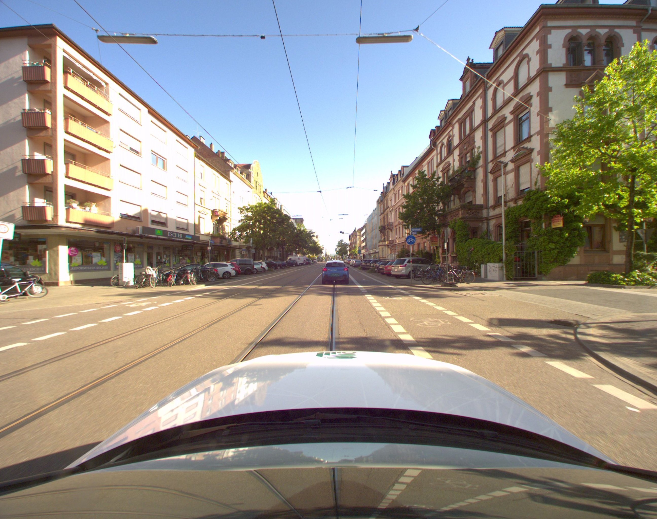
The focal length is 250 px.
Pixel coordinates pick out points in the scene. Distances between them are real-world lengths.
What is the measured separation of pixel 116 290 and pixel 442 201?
1037 inches

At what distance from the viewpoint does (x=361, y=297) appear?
9725 mm

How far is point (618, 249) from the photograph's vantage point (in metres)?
14.7

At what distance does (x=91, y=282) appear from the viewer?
1682 cm

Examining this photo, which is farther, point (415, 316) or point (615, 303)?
point (615, 303)

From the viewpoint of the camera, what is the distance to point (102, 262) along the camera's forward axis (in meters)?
17.9

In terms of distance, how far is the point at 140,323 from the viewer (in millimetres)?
6207

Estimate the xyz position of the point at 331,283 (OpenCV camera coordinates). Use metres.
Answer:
(-0.12, 1.62, 15.72)

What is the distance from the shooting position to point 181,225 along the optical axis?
28.0 meters

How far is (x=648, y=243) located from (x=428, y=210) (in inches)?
599

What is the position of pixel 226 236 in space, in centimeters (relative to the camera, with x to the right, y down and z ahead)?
(-1719, -349, 3986)

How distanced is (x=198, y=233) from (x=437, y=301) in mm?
30891

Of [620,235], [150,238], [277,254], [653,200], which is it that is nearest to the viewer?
[653,200]

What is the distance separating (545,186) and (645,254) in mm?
5561

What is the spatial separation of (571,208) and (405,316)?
503 inches

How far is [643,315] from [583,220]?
1109cm

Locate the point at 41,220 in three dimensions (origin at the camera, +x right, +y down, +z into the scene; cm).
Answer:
(-1768, -227, 1490)

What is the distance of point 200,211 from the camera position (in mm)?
31346

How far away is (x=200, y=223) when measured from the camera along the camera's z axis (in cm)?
3212

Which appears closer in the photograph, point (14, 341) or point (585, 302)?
point (14, 341)

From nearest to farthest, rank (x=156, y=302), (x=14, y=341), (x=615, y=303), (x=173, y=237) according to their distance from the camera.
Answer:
(x=14, y=341) → (x=615, y=303) → (x=156, y=302) → (x=173, y=237)

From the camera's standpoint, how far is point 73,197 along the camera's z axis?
17.9 meters

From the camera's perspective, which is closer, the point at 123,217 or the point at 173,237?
the point at 123,217
